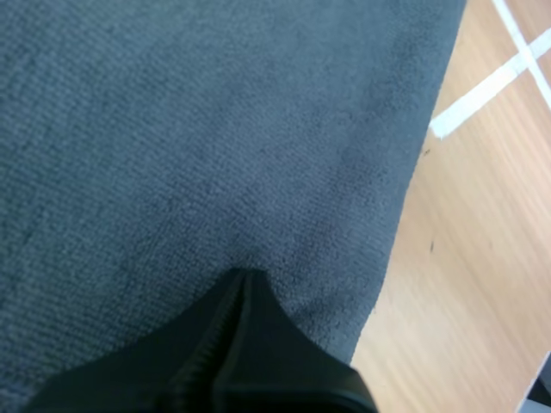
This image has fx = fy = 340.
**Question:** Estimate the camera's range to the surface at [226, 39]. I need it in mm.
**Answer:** approx. 107 millimeters

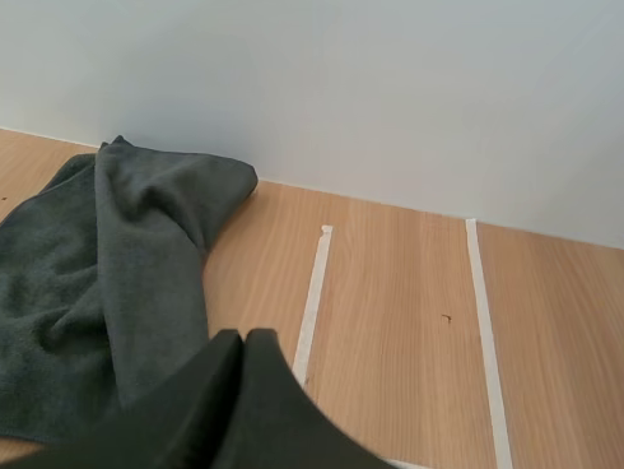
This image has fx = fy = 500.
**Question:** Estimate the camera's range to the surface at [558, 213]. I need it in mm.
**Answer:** approx. 558 millimeters

